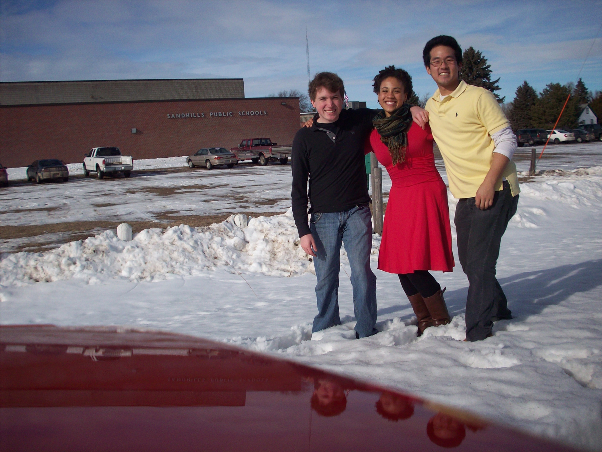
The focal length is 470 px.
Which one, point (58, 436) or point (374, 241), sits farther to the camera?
point (374, 241)

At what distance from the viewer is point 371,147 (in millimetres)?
3484

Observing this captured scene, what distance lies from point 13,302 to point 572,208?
9907 mm

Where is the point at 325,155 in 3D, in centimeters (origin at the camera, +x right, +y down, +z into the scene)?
(17, -50, 332)

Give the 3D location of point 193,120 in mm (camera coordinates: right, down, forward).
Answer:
(-9681, -9440, 42094)

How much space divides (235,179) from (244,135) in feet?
78.8

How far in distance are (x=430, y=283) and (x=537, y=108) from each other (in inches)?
2319

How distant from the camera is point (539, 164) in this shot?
21.3 metres

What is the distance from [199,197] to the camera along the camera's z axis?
14.9 metres

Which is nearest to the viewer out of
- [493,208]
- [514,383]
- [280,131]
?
[514,383]

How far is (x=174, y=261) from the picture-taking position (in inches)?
247

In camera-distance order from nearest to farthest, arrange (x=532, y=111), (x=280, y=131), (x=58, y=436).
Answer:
1. (x=58, y=436)
2. (x=280, y=131)
3. (x=532, y=111)

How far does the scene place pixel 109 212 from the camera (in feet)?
39.9

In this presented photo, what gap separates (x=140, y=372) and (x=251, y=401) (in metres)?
0.42

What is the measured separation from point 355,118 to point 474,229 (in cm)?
117

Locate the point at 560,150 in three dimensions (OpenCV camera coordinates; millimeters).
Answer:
(16967, -4949, 30641)

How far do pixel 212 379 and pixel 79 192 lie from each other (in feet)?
60.3

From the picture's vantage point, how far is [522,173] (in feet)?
54.5

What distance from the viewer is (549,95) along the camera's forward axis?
2127 inches

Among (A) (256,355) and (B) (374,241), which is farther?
(B) (374,241)

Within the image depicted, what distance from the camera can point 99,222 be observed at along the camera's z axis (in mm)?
10445

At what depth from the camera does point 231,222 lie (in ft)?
24.0
